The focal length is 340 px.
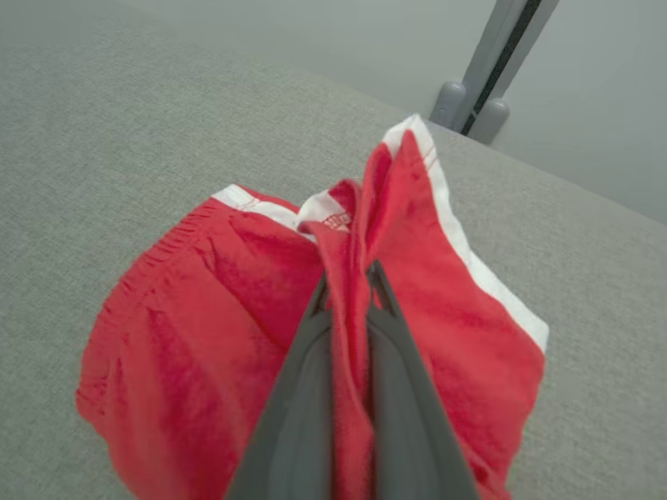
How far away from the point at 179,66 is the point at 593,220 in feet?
1.166

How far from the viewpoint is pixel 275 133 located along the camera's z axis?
0.251 meters

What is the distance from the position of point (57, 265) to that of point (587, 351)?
29.6cm

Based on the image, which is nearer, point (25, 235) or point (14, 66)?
point (25, 235)

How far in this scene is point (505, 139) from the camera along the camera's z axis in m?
0.528

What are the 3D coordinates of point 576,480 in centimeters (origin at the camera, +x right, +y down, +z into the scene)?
(11.6, 11.1, 15.0)

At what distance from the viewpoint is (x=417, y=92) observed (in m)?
0.534

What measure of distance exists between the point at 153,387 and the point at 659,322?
0.928ft

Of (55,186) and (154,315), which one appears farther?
(55,186)

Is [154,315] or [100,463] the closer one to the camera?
[154,315]

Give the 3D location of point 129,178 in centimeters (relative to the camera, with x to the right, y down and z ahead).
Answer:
(-12.6, -4.4, 21.6)

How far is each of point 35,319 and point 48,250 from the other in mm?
39

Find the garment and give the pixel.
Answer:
[205, 313]

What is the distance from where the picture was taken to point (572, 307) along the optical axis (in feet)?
0.648

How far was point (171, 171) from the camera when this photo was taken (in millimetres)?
223

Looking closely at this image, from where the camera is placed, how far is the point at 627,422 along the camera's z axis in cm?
16.6

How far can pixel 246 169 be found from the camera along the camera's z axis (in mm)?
228

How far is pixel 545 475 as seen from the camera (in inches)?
5.94
